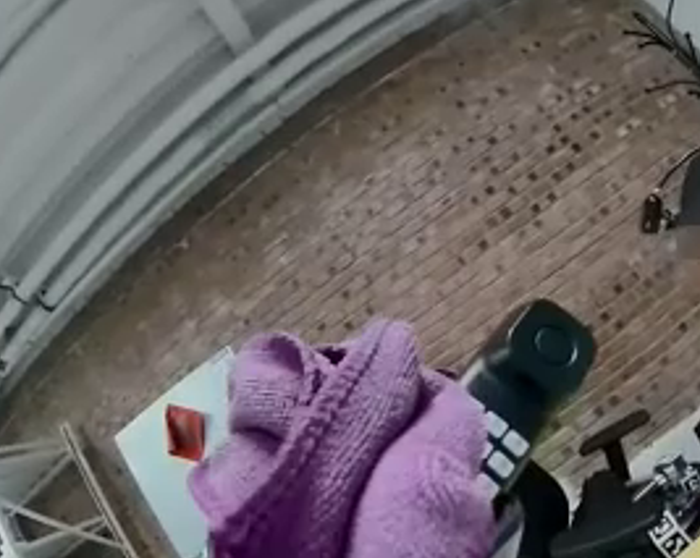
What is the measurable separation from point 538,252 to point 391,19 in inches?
50.33

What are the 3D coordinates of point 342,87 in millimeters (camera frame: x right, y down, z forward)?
(-39, -955, 1946)

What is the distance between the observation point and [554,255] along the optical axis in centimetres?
152.9

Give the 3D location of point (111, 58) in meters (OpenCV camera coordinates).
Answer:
(-0.999, -0.984, 1.512)

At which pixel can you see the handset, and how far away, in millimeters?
(544, 365), 151 millimeters

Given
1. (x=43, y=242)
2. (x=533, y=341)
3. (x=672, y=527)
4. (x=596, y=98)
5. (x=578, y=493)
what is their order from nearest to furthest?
(x=533, y=341) → (x=672, y=527) → (x=578, y=493) → (x=596, y=98) → (x=43, y=242)

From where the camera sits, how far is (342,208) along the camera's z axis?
1.788 m

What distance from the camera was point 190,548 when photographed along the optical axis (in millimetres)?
953

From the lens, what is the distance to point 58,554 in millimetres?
1568

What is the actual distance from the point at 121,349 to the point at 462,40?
233.0 cm

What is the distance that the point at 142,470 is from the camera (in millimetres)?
1042

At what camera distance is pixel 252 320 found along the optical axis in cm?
176.1

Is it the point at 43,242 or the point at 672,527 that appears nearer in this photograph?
the point at 672,527

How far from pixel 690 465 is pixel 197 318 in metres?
1.998

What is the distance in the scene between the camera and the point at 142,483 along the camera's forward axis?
103.9 cm

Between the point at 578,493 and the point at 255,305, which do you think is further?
the point at 255,305

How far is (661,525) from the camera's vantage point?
625mm

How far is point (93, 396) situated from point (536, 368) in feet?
7.738

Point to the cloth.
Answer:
[342, 504]
